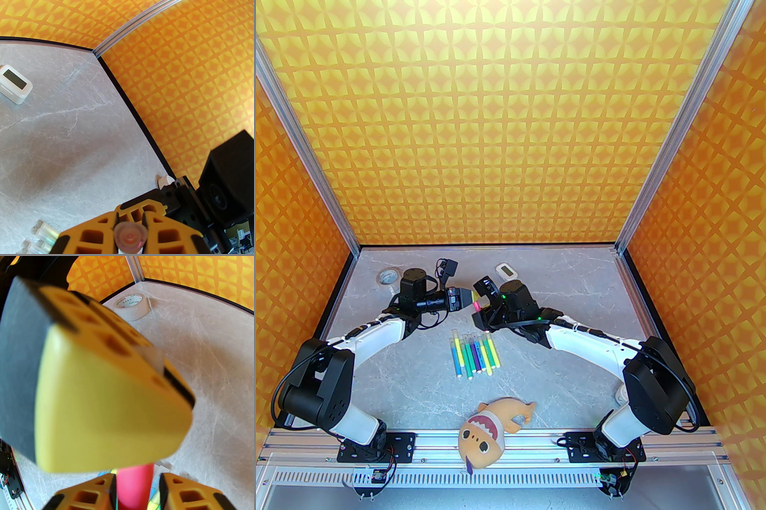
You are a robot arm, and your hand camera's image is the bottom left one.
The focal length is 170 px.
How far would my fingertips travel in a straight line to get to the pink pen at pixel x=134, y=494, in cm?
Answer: 1.6 centimetres
